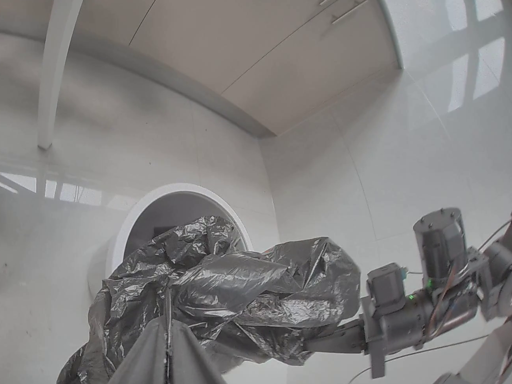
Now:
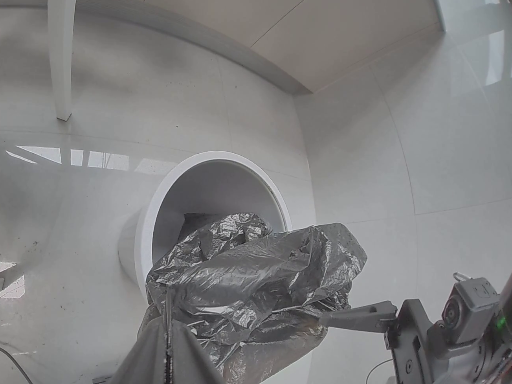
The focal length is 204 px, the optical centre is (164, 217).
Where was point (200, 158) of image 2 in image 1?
[169, 189]
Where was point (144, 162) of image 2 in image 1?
[116, 195]
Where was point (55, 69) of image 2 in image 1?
[43, 100]
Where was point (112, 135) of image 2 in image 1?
[88, 167]
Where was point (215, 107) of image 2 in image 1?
[186, 147]
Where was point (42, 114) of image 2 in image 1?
[24, 141]
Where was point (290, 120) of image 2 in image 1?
[255, 160]
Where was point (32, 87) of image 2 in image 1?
[17, 113]
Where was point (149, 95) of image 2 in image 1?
[125, 133]
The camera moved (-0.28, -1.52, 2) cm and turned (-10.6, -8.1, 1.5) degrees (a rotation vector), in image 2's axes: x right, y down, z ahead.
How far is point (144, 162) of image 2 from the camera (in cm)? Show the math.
In image 1: (116, 195)
Lens distortion: small
With the camera's turn undone = (116, 195) rotated by (10.6, 8.1, -1.5) degrees = (143, 157)
Parallax in y = 157 - 162 = -5 px, too small to triangulate
Depth by eye ≈ 46.1 cm
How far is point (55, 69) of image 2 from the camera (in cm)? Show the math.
In image 1: (43, 100)
Lens distortion: too large to triangulate
Depth by eye ≈ 25.3 cm
